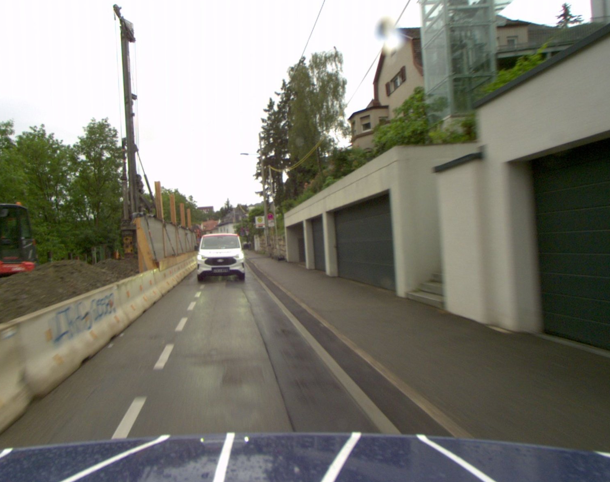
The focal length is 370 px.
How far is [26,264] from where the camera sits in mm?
8944

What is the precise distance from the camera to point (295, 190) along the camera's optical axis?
42.9 meters

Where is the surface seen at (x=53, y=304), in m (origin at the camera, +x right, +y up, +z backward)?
(-4.29, -1.09, -5.59)

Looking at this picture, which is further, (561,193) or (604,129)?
(561,193)

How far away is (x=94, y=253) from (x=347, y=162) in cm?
2103

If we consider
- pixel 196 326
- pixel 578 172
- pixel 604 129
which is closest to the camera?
pixel 604 129

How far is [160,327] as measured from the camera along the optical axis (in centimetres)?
704

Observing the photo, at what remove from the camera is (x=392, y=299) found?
359 inches

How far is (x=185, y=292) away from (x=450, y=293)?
8.35 m

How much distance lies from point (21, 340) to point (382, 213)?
8.03m

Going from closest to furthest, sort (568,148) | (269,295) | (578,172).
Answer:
(568,148)
(578,172)
(269,295)

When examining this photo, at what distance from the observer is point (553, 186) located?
5140mm

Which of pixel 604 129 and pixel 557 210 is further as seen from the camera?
pixel 557 210

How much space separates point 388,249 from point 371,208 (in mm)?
1432

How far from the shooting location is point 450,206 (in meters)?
6.34

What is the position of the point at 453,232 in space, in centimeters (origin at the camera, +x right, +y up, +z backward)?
(218, 13, -630)

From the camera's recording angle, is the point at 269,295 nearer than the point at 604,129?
No

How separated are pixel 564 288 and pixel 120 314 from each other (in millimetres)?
6850

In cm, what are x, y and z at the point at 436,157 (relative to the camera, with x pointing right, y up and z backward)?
(250, 166, -817)

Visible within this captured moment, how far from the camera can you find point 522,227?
17.8 ft

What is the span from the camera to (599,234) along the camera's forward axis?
463cm

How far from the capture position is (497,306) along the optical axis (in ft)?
18.5

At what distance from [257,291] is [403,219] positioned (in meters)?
5.92
